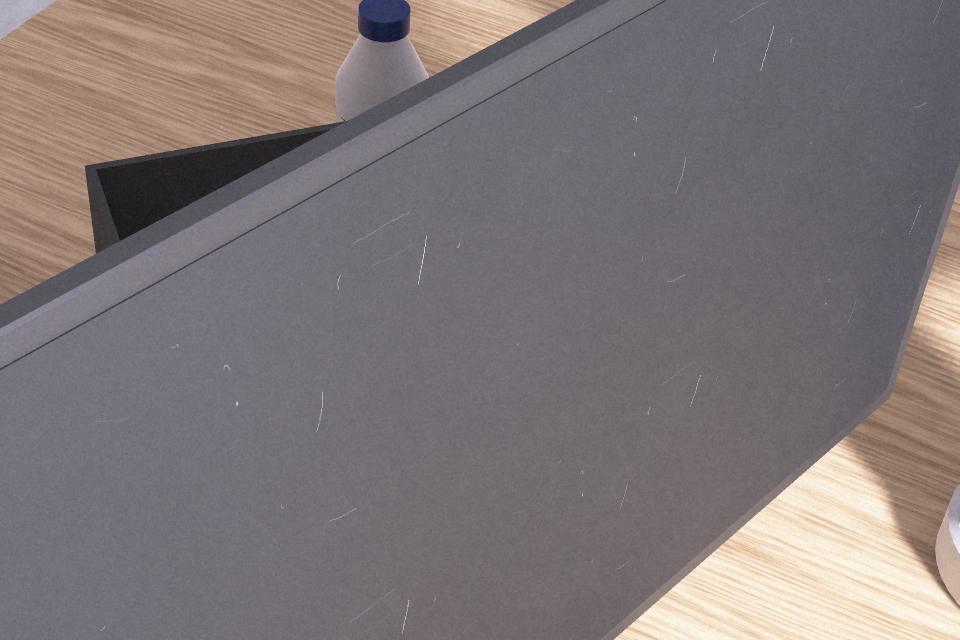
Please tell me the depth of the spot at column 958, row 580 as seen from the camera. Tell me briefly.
Estimated at 33.2 inches.
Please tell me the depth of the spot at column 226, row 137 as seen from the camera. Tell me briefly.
Estimated at 43.7 inches.
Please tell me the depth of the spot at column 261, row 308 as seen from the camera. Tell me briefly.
Estimated at 15.2 inches.
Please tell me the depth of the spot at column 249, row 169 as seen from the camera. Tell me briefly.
Estimated at 36.2 inches.
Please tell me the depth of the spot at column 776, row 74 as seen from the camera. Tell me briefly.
Estimated at 20.7 inches.
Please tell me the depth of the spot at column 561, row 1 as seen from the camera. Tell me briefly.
Estimated at 49.7 inches.
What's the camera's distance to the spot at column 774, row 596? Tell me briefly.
33.4 inches.
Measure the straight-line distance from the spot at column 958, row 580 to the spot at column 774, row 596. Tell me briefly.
My estimate is 3.7 inches.
